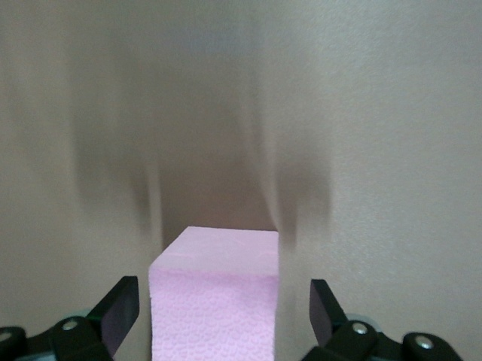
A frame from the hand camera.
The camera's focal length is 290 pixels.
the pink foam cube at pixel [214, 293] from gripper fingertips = 1.7 inches
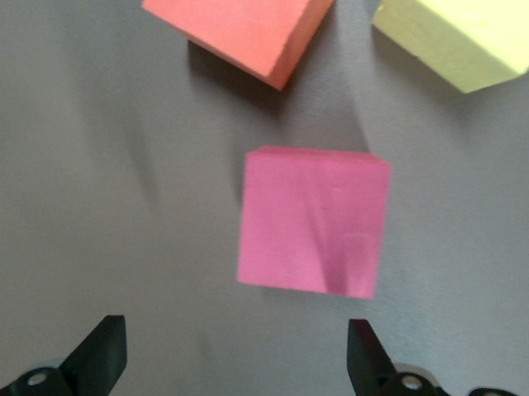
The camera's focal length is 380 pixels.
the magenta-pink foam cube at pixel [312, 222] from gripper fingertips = 2.4 inches
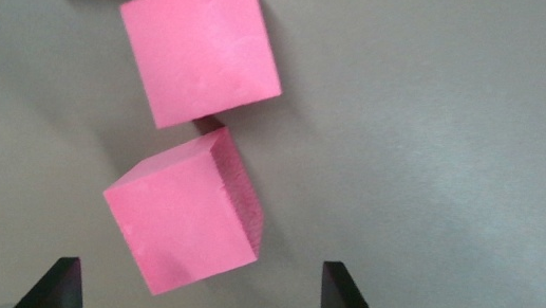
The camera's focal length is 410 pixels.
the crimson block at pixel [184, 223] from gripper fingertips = 1.6 inches
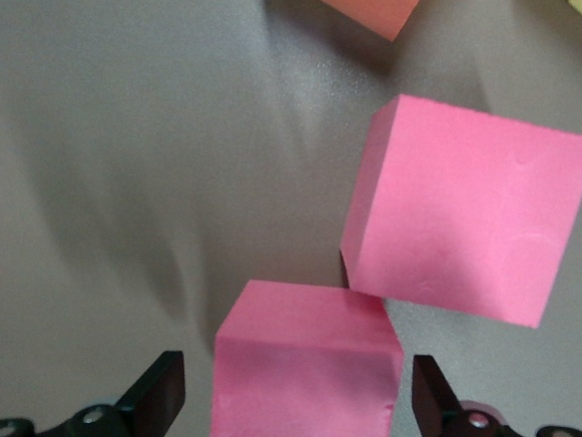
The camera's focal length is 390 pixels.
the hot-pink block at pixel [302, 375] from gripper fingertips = 1.8 inches
